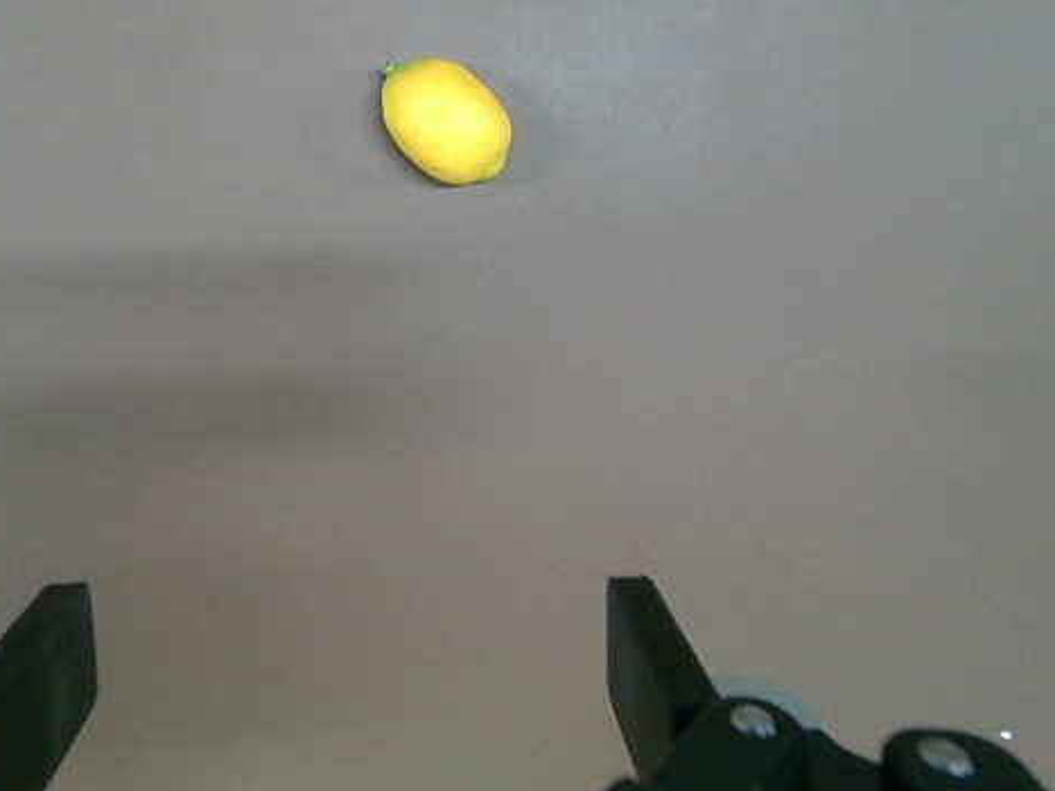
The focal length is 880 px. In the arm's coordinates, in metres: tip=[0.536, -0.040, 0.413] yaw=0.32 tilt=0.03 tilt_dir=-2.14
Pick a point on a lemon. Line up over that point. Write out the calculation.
Lemon: pixel (446, 120)
Going straight down, the gripper lands at: (402, 278)
Gap right in the picture ≈ 0.028 m
Gap up in the picture ≈ 0.099 m
Picture right, in the arm's axes = (cos(yaw), sin(yaw)) = (cos(0.32), sin(0.32)) = (0.949, 0.315)
Picture up, in the arm's axes = (-sin(yaw), cos(yaw)) = (-0.315, 0.949)
Move = gap right · picture right + gap up · picture up = 0.028 · (0.949, 0.315) + 0.099 · (-0.315, 0.949) = (-0.005, 0.103) m
New position = tip + move = (0.536, -0.040) + (-0.005, 0.103) = (0.531, 0.063) m
Length of the move = √((-0.005)² + 0.103²) = 0.103 m
Already lined up (within 0.02 m)? 0.103 ≥ 0.02, so no
